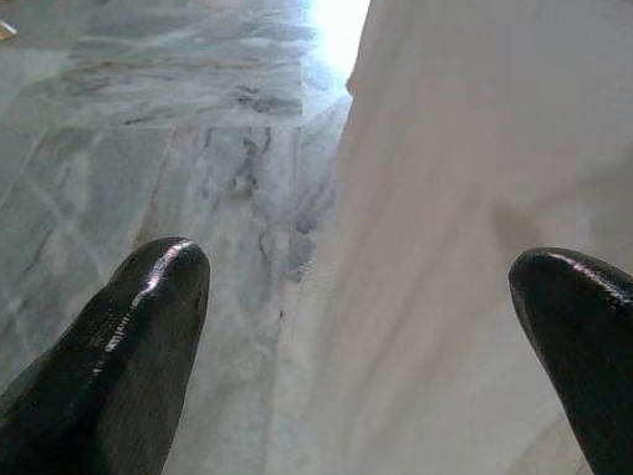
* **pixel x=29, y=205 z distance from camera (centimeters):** 104
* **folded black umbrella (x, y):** no folded black umbrella in view
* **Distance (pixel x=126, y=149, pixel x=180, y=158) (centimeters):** 13
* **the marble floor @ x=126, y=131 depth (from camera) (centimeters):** 118
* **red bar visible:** false
